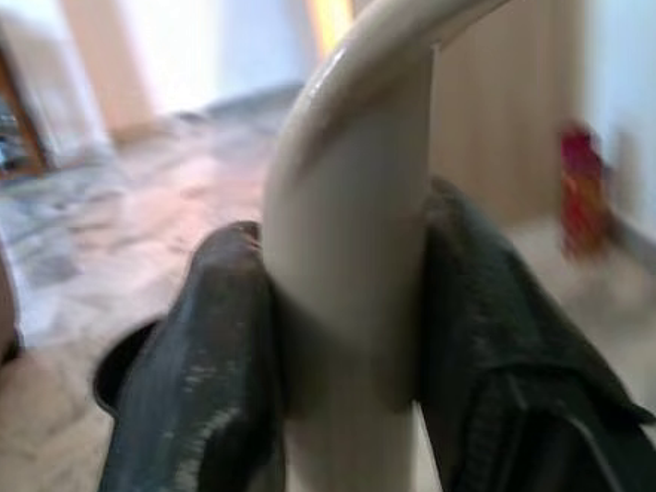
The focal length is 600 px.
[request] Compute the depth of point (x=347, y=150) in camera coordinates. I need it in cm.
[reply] About 6.6 centimeters.
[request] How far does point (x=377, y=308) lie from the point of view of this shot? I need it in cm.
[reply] About 7.3 centimeters.
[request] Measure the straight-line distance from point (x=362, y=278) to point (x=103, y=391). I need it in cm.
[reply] About 103.2 centimeters.
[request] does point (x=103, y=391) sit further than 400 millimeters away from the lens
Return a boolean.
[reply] True
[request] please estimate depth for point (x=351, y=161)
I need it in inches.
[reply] About 2.6 inches.
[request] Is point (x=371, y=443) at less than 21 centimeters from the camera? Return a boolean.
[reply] True
